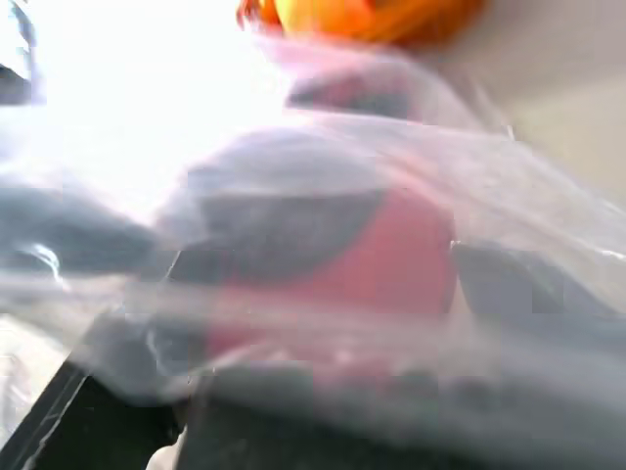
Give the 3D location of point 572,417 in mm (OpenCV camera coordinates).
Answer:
(51, 35, 74)

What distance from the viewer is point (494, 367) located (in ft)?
0.29

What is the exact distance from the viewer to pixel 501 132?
7.21 inches

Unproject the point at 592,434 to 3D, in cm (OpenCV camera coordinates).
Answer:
(5.3, 3.7, 7.1)

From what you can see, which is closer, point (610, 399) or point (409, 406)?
point (409, 406)

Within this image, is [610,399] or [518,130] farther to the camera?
[518,130]

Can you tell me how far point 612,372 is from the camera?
0.292ft

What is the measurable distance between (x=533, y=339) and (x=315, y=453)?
0.09 metres

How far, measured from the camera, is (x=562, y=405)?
0.08m

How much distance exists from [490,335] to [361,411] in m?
0.08

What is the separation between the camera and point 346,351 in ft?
0.24

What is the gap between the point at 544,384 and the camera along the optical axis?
8.3cm

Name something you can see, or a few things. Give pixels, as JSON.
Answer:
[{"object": "cap", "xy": [381, 265]}]

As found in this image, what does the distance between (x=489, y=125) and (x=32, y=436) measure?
20.2cm

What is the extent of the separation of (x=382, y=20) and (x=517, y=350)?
0.592 ft

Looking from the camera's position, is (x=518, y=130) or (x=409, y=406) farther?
(x=518, y=130)

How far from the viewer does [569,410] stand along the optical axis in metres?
0.08

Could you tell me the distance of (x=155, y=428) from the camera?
2.66 inches
